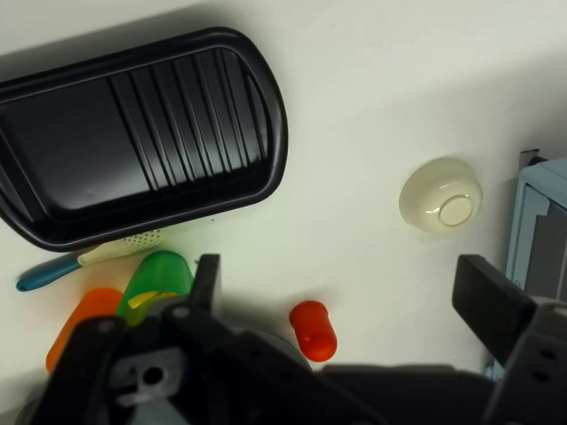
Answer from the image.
Prompt: What's the depth of the black tray near x=123, y=138 in this frame? Answer in a sentence.
Response: Seen from the camera, the black tray near x=123, y=138 lies at a depth of 0.367 meters.

Prompt: I need to know: is pixel x=497, y=114 nearer the camera than pixel x=342, y=346 is? True or false?
Response: True.

Prompt: what's the gap in depth from pixel x=539, y=229 to pixel x=449, y=287
Answer in a sentence.
Response: The distance from the camera to pixel x=449, y=287 exceeds that to pixel x=539, y=229 by 0.107 meters.

Prompt: Distance of pixel x=403, y=48 from the lens? Answer in a sentence.
Response: The photo places pixel x=403, y=48 at a depth of 0.380 meters.

Prompt: Quick one: depth of the upturned bowl near x=436, y=195? Answer in a sentence.
Response: The upturned bowl near x=436, y=195 lies at roughly 0.426 meters from the camera.

Prompt: How far back from the lens is pixel x=438, y=51? Answer in a sentence.
Response: In this image, the depth of pixel x=438, y=51 is roughly 0.387 meters.

Prompt: Is pixel x=144, y=143 less than 0.24 meters away from where the picture was taken? True or false?
Response: False.

Prompt: Between the black tray near x=123, y=138 and the upturned bowl near x=436, y=195, what's the distance? Answer in a sentence.
Response: The distance of the black tray near x=123, y=138 from the upturned bowl near x=436, y=195 is about 0.294 meters.

